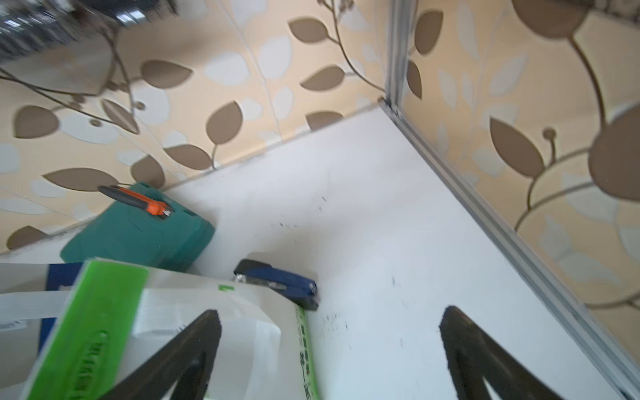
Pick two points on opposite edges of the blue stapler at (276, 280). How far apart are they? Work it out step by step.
True size: about 14.4 cm
Endpoints: (237, 265), (314, 296)
Size in pixels = sqrt((314 - 237)^2 + (296 - 265)^2) = 83 px
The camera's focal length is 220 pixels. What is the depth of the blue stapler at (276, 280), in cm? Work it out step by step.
Depth = focal length * true size / size in pixels = 220 * 14.4 / 83 = 38.2 cm
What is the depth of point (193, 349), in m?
0.082
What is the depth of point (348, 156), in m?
0.526
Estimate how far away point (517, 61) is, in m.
0.270
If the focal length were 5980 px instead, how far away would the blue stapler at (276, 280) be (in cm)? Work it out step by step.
Depth = focal length * true size / size in pixels = 5980 * 14.4 / 83 = 1037.5 cm
